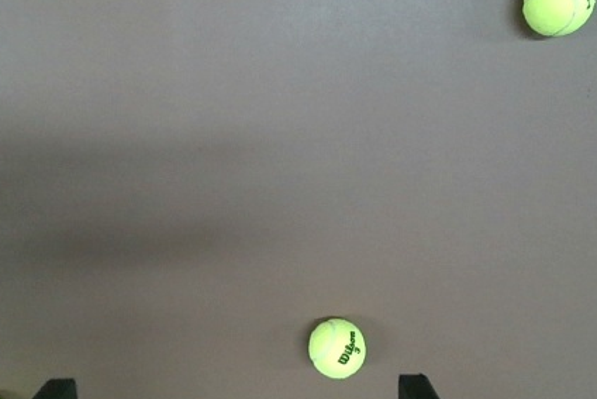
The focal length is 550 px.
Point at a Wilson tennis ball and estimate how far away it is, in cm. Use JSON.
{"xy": [335, 341], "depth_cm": 64.2}
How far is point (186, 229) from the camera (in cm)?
66.0
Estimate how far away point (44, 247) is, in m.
0.667
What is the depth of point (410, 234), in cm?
66.0
